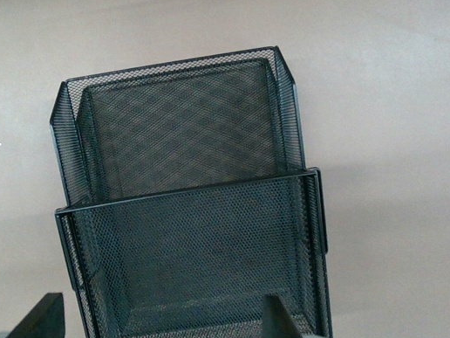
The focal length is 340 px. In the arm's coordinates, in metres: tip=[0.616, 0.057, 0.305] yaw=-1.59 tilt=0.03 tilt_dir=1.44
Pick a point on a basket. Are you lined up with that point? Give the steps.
Basket: pixel (172, 270)
Where the gripper would land: (185, 198)
Offset right in the image ≈ -0.020 m
Offset up in the image ≈ -0.101 m
Image right, in the arm's axes = (cos(yaw), sin(yaw)) = (cos(-1.59), sin(-1.59)) = (-0.019, -1.000)
Image up, in the arm's axes = (-sin(yaw), cos(yaw)) = (1.000, -0.019)
Move = offset right · image right + offset up · image up = -0.020 · (-0.019, -1.000) + (-0.101) · (1.000, -0.019) = (-0.101, 0.022) m
Goal = tip + move = (0.616, 0.057) + (-0.101, 0.022) = (0.515, 0.079) m
Distance to move = √((-0.101)² + 0.022²) = 0.103 m
Lined up (within 0.02 m)? 0.103 ≥ 0.02, so no
